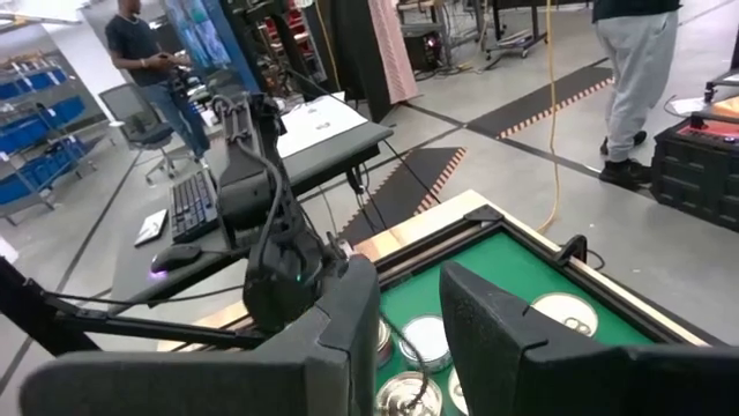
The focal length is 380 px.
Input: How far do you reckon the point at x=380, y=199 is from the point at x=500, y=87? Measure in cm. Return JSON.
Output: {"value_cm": 220.9}
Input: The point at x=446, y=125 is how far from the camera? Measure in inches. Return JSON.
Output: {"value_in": 138.3}
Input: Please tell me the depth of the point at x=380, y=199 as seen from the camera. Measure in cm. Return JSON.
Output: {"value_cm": 264.5}
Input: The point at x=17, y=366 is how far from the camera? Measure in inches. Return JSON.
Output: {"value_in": 89.3}
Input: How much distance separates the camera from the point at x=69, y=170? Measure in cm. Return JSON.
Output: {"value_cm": 509.3}
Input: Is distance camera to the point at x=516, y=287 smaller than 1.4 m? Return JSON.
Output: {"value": true}
